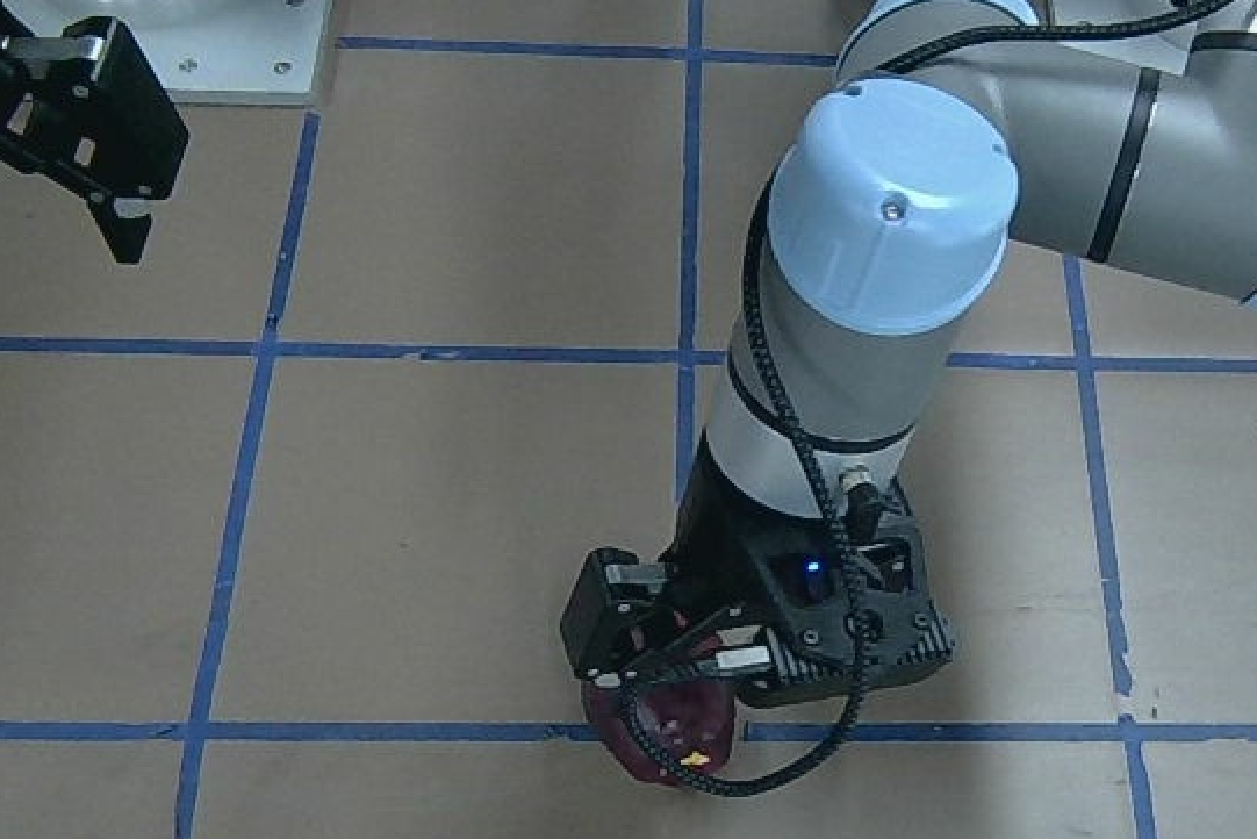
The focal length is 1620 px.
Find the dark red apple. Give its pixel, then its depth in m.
(693, 721), 0.785 m
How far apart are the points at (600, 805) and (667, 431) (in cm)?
22.8
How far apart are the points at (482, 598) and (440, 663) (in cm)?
4.4
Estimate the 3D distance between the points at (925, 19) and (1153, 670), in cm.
41.7
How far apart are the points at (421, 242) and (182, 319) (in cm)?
14.8
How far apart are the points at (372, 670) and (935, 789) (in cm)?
30.4
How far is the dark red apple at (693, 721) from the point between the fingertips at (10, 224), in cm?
37.0
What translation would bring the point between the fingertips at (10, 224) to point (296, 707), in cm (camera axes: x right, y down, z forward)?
2.2, 21.0, 25.7
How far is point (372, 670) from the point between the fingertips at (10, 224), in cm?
33.8
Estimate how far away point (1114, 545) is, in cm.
92.3
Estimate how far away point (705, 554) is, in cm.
64.0
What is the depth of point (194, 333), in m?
0.961
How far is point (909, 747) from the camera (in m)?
0.858
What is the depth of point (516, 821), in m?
0.828
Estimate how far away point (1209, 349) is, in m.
0.990
